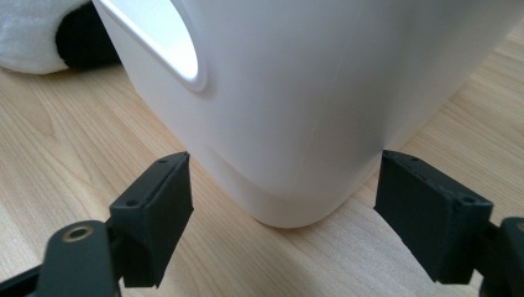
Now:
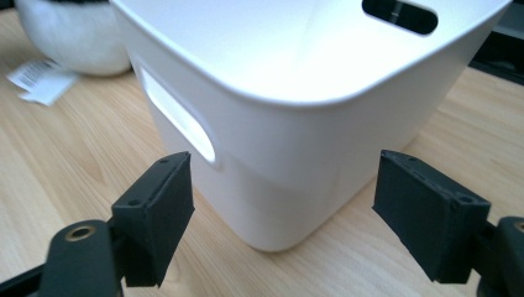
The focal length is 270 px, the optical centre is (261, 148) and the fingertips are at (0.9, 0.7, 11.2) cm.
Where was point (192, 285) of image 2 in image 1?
[177, 275]
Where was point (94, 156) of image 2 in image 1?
[43, 105]
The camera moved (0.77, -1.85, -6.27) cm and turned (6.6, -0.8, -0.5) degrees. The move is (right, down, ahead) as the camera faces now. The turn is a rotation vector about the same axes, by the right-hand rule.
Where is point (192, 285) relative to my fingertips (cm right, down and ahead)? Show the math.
Same point in image 1: (177, 275)
Lens distortion: small
Without the rotation = (177, 275) rotated by (-6.6, 0.8, 0.5) degrees = (175, 314)
Parallax in y = 314 - 285 = 29 px
Pixels from centre = 314 - 148 = 166 px
Depth = (focal length * move down - pixels from centre * move ahead) / parallax = (270 * (-1.85) - 166 * (-6.27)) / 29 = (-499.5 - (-1040.82)) / 29 = 541.32 / 29 = 18.7 cm
Right of the camera = (x - centre x) * depth / focal length = (192 - 261) * 18.7 / 270 = -4.8 cm
Down from the camera = (y - centre y) * depth / focal length = (285 - 148) * 18.7 / 270 = 9.5 cm
Offset = (right, down, depth) - fingertips = (-4.8, 9.5, 18.7) - (0.9, 0.7, 11.2) = (-5.7, 8.8, 7.5) cm
Between the fingers? no
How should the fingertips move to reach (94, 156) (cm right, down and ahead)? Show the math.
Same point in image 1: (43, 105)
Lens distortion: small
Without the rotation = (43, 105) rotated by (-6.6, 0.8, 0.5) degrees = (52, 135)
Parallax in x = 52 - 94 = -42 px
Pixels from centre = 52 - 261 = -209 px
Depth = (focal length * move right - pixels from centre * move ahead) / parallax = (270 * 0.77 - (-209) * (-6.27)) / (-42) = (207.9 - 1310.43) / (-42) = -1102.53 / (-42) = 26.3 cm
Right of the camera ~ -16.5 cm
Down from the camera ~ 0.8 cm
Offset = (right, down, depth) - fingertips = (-16.5, 0.8, 26.3) - (0.9, 0.7, 11.2) = (-17.4, 0.1, 15.1) cm
Between the fingers? no
